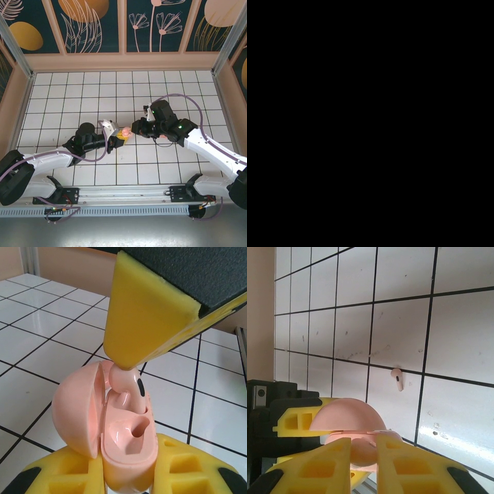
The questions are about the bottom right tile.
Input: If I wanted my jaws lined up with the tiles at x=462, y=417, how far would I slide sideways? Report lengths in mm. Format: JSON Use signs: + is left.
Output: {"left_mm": -118}
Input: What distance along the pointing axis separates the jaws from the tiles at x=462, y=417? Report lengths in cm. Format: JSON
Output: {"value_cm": 12.0}
